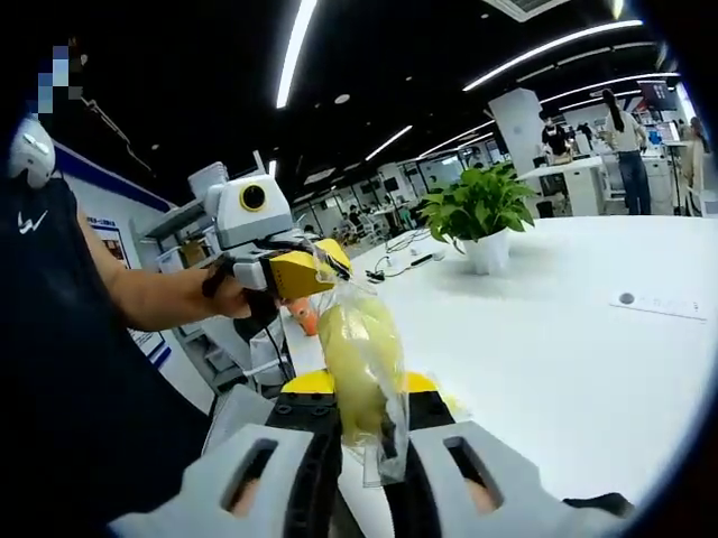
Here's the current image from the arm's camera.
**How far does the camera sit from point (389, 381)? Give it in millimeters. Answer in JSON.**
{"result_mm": 83}

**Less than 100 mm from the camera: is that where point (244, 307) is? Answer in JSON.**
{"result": false}

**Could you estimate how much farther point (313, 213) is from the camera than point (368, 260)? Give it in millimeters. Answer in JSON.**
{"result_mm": 4301}

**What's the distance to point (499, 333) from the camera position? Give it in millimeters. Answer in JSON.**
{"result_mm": 419}

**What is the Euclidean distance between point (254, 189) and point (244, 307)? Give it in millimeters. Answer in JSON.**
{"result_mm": 140}

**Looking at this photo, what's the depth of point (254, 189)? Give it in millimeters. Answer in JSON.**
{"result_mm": 201}

